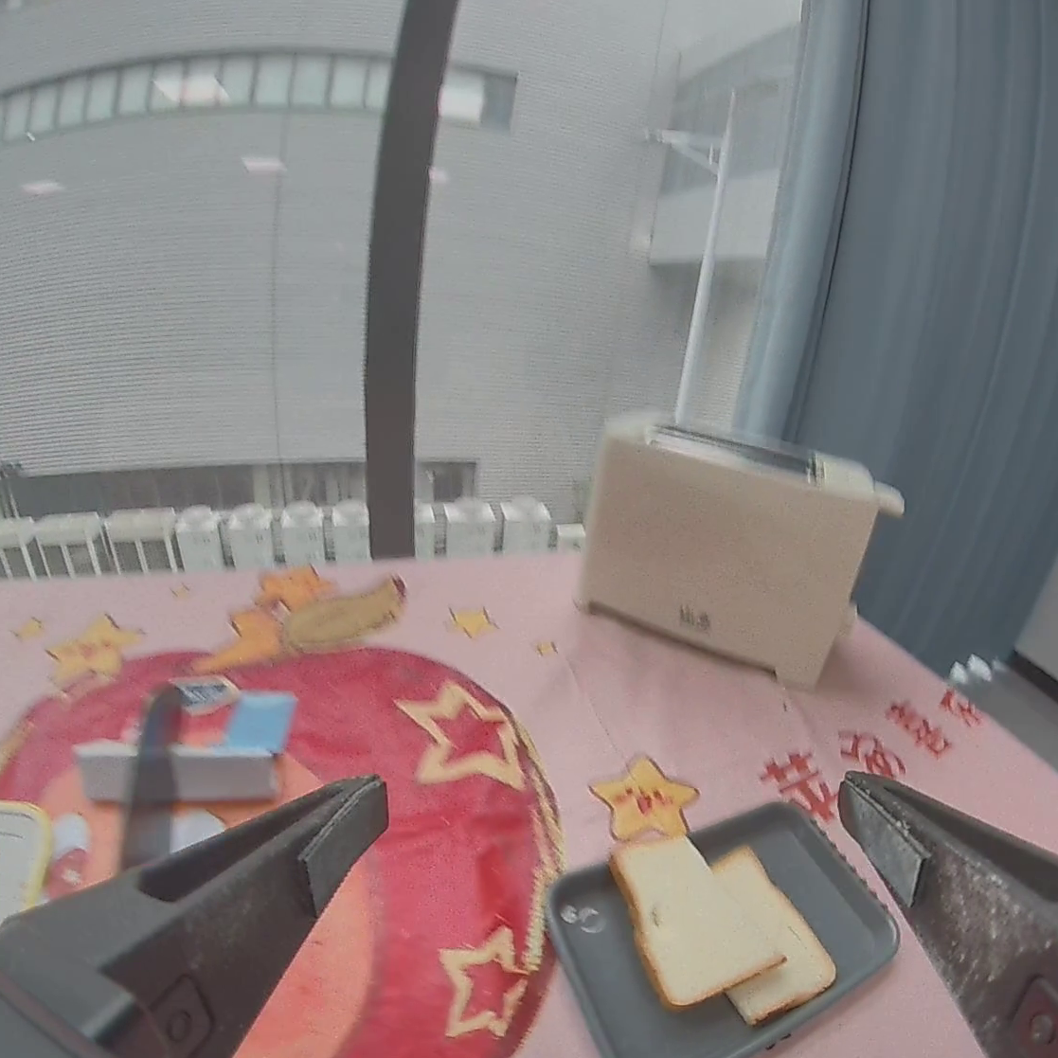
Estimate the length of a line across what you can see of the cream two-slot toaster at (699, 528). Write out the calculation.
Real size ≈ 20.9 cm
Edge pixels: (593, 488), (854, 586)
Size in pixels = √((854 - 593)² + (586 - 488)²) = 279 px
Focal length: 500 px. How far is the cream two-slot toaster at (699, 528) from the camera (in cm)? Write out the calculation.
Distance from the camera = focal length · real size / size in pixels = 500 · 20.9 / 279 = 37.5 cm
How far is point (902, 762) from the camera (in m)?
0.280
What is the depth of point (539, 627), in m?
0.361
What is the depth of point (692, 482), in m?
0.360
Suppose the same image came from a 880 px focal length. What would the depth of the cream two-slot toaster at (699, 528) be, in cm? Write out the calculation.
Distance from the camera = focal length · real size / size in pixels = 880 · 20.9 / 279 = 65.9 cm
